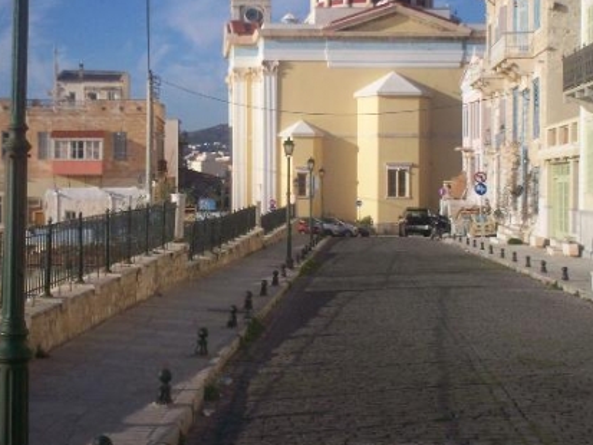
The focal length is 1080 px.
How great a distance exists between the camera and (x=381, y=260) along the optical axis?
105 feet

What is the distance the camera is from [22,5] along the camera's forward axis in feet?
17.1

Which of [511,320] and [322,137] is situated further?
[322,137]

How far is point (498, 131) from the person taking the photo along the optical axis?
42.9 meters

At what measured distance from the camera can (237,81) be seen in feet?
221

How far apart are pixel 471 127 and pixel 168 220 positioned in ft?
101

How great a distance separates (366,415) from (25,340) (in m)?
4.65

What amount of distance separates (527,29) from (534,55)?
1.95 meters

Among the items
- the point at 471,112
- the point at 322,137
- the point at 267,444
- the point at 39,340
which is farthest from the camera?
the point at 322,137

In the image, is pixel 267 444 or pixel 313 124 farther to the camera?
pixel 313 124

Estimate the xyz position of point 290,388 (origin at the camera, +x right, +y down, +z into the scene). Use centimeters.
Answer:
(-6, 164, 1076)

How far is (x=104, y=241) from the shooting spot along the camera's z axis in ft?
53.4

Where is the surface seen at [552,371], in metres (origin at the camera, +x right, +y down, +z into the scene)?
(2.70, 1.57, 11.58)

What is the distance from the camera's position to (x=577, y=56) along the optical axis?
24.6 metres

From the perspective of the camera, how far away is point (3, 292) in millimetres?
5198

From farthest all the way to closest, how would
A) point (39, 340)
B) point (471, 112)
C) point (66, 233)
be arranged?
point (471, 112)
point (66, 233)
point (39, 340)

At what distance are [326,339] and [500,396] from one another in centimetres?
458

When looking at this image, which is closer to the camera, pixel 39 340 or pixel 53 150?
pixel 39 340

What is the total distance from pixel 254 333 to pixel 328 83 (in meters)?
47.8

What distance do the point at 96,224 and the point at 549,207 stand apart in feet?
70.1

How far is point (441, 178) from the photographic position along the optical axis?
6157 cm

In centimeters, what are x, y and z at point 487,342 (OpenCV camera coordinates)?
(243, 152, 1387)

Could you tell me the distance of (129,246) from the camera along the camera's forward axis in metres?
18.4
